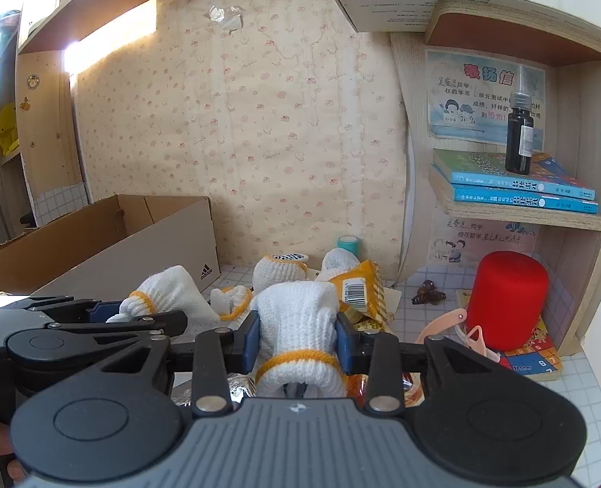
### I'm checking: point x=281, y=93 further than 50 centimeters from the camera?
no

